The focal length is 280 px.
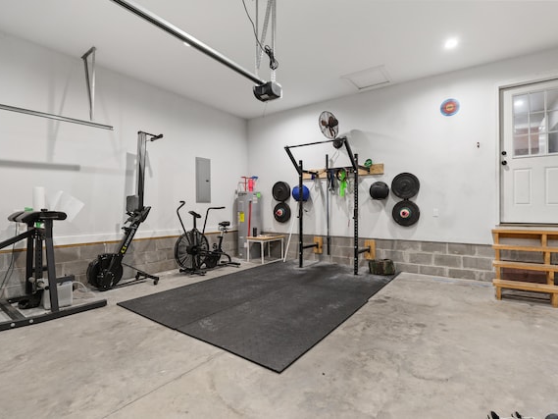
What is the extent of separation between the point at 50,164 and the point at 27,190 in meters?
0.46

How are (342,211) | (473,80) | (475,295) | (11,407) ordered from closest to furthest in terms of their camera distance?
(11,407) < (475,295) < (473,80) < (342,211)

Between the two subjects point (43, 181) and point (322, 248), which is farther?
point (322, 248)

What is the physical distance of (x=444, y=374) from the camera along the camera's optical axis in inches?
80.6

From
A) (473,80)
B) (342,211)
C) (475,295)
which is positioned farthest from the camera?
(342,211)

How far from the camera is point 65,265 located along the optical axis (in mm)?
4048

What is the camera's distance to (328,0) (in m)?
3.17

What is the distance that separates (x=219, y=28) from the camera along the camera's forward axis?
11.9 feet

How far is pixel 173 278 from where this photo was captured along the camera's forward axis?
4861 millimetres

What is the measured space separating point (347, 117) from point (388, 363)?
16.0 ft

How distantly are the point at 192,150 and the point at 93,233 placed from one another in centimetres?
249

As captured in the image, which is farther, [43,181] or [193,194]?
[193,194]

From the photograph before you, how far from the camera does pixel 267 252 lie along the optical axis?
269 inches

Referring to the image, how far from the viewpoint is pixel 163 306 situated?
343 centimetres

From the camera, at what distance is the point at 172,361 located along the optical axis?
87.4 inches

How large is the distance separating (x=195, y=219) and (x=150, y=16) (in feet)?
12.8

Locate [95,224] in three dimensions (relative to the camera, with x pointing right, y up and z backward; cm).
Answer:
(-290, -23, -442)

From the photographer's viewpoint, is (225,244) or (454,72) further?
(225,244)

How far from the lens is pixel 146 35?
373 cm

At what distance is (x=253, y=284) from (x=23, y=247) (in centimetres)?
316

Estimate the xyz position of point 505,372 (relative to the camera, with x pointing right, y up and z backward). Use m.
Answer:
(1.64, -1.18, -2.07)

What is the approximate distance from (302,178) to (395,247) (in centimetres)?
230

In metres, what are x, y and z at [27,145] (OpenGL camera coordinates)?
(-3.41, 0.86, -3.78)
